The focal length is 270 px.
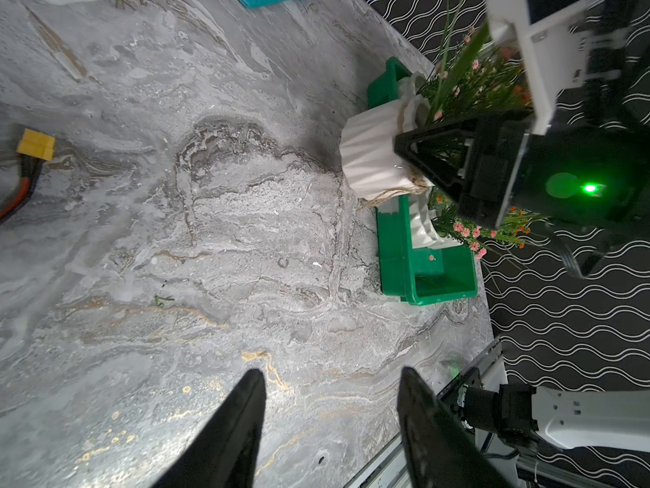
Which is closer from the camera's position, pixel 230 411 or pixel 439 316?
pixel 230 411

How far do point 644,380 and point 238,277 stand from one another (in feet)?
2.716

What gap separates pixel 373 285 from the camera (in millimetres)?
412

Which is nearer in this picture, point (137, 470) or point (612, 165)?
point (612, 165)

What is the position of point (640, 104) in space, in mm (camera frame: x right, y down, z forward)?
(662, -272, 535)

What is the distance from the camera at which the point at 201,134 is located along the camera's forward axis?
26.4cm

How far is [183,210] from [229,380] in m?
0.148

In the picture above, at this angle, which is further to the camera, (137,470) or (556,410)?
(556,410)

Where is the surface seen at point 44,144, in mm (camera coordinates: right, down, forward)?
(-185, -62, 184)

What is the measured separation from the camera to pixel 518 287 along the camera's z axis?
2.361 ft

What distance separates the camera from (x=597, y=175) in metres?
0.154

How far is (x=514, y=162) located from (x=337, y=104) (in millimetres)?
302

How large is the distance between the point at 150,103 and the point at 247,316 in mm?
199

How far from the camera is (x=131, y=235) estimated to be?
217 mm

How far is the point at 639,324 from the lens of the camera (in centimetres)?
55.2

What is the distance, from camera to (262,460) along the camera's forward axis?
0.266 m

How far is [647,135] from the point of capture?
0.458 feet
